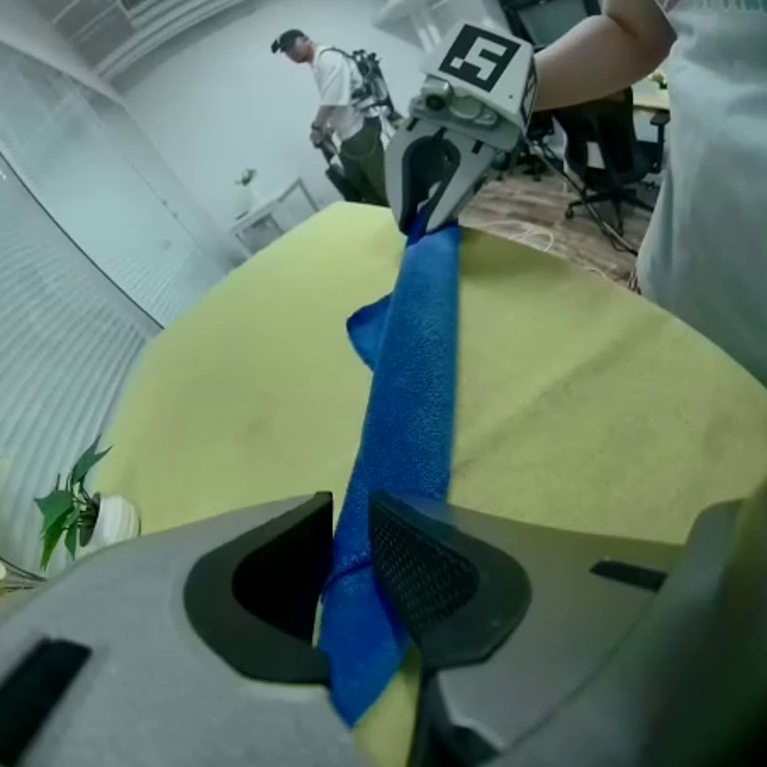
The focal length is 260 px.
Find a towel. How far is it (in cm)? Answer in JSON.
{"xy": [404, 387], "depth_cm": 13.0}
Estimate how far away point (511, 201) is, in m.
1.640
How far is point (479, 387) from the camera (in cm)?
12.5
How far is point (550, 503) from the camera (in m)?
0.079
